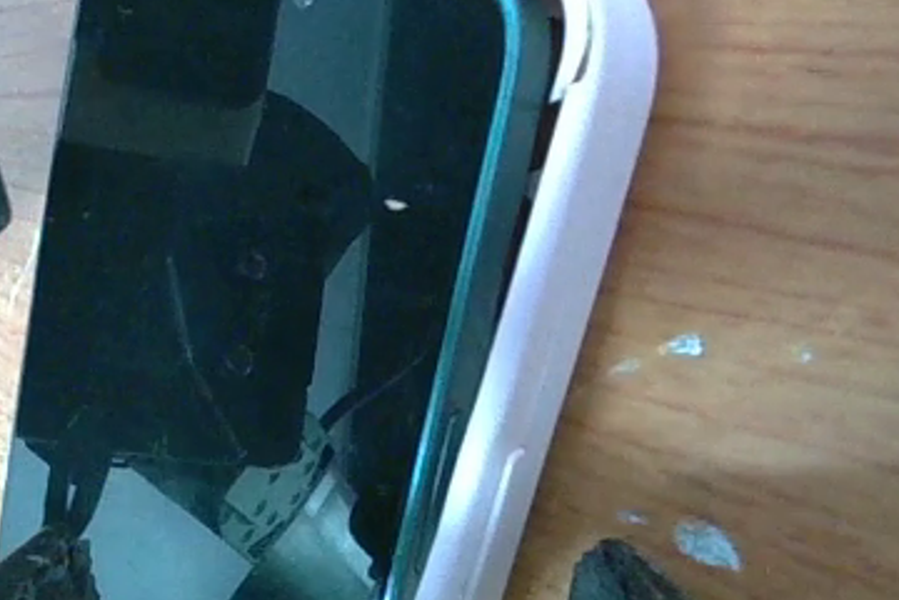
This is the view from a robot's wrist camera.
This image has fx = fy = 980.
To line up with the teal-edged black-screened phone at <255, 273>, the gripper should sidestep left.
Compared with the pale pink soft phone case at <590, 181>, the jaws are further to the left in the image.
